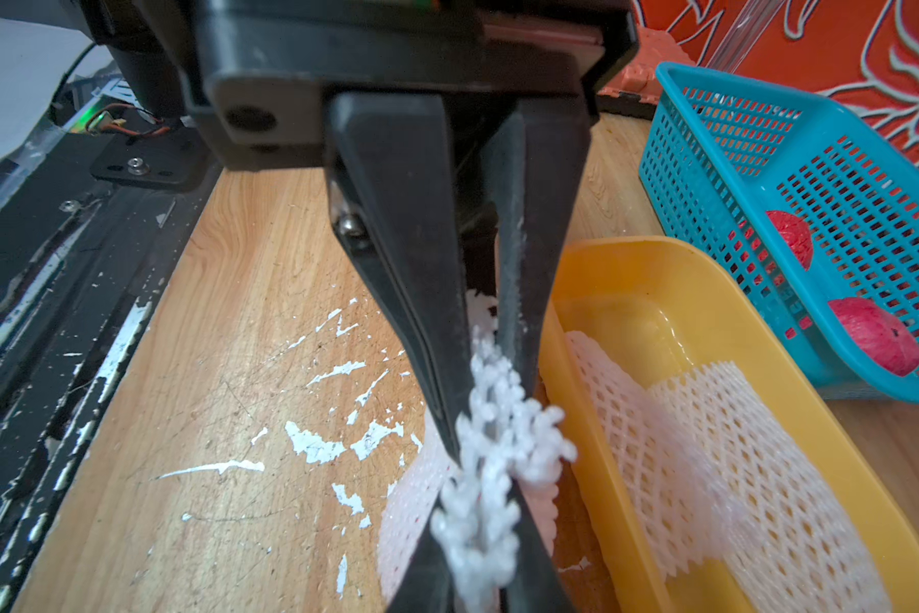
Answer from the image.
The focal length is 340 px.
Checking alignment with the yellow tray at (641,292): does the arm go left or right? Right
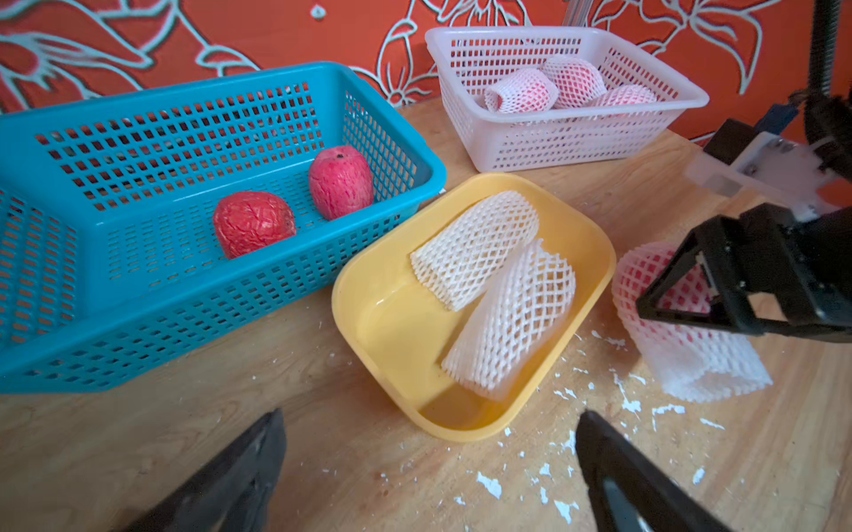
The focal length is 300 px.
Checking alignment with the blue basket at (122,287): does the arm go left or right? Left
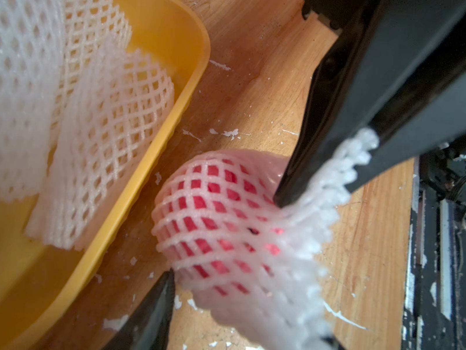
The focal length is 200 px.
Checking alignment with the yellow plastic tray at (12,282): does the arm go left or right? Left
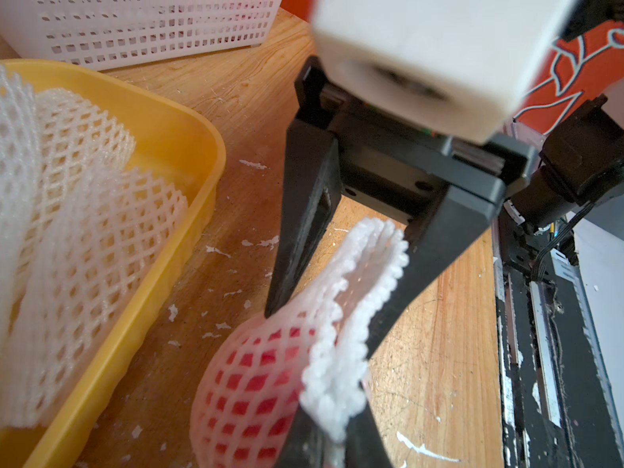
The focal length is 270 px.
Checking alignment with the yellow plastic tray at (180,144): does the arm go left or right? Left
